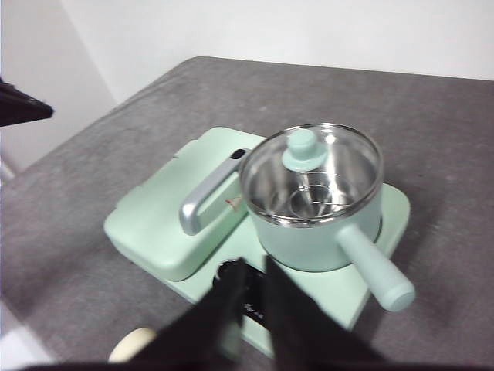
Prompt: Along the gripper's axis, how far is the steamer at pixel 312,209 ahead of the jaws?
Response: 9.9 in more.

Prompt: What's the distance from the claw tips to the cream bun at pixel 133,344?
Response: Around 13.4 in, I'd say.

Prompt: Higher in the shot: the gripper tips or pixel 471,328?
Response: The gripper tips are higher in the shot.

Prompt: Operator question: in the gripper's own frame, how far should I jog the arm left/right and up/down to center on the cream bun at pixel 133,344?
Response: You'd move 5.4 in left and 9.4 in down.

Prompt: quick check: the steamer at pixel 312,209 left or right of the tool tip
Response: Looks like right.

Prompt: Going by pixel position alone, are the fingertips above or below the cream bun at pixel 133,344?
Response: In the frame, the fingertips are above the cream bun at pixel 133,344.

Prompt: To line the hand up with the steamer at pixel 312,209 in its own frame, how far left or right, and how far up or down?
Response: Move the gripper 2.6 in right and 3.8 in down.

